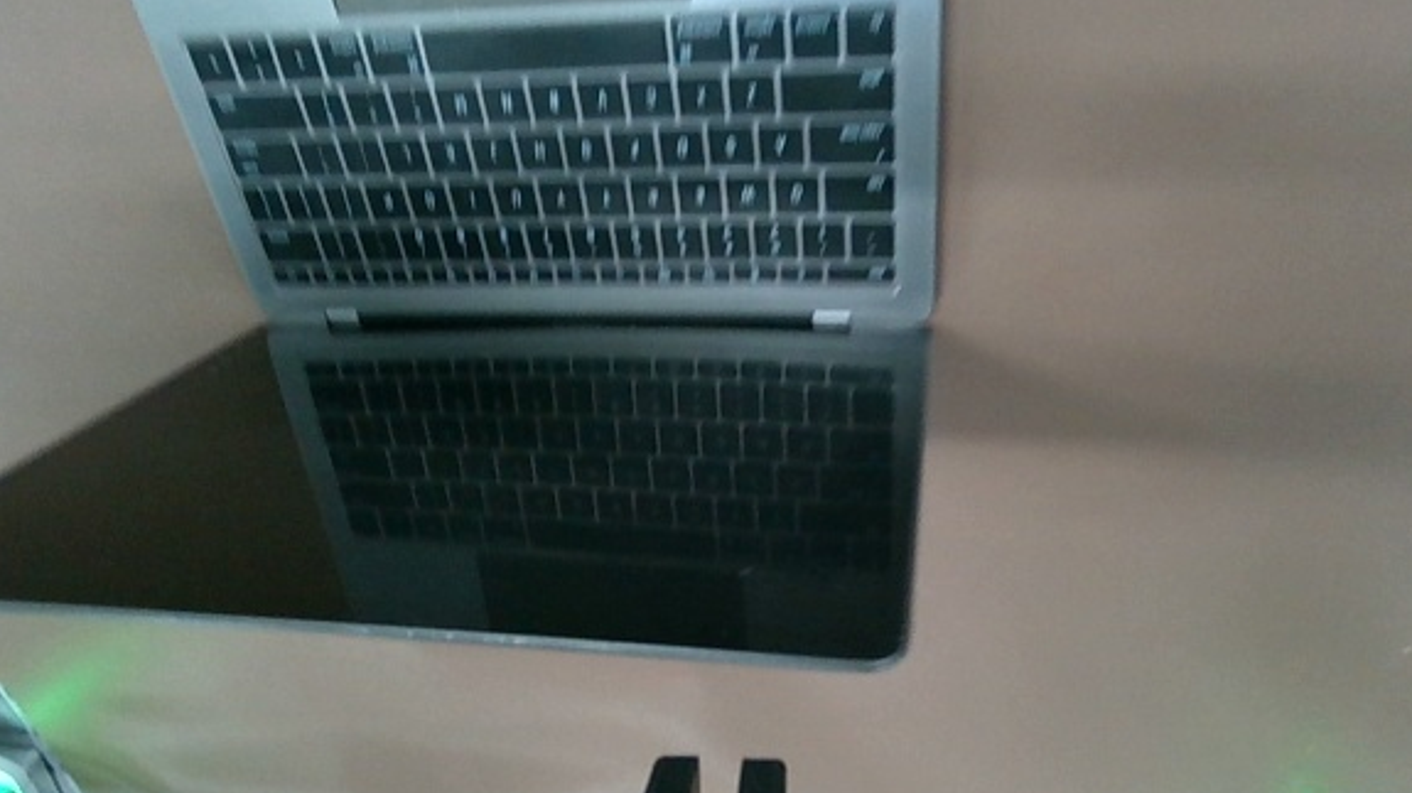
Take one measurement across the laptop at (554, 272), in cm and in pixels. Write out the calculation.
Real size ≈ 29.8 cm
Opposite edges: (244, 272), (934, 272)
Size in the image = 934 − 244 = 690 px
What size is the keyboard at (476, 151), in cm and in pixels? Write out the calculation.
Real size ≈ 26.8 cm
Opposite edges: (228, 156), (891, 145)
Size in the image = √((891 − 228)² + (156 − 145)²) = 663 px
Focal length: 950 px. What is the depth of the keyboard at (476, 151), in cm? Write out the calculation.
Distance from the camera = focal length × real size ÷ size in the image = 950 × 26.8 ÷ 663 = 38.4 cm
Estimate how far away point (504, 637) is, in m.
0.222
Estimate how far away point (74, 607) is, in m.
0.237
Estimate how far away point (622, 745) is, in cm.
56.6
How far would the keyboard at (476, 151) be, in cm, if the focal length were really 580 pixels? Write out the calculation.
Distance from the camera = focal length × real size ÷ size in the image = 580 × 26.8 ÷ 663 = 23.4 cm
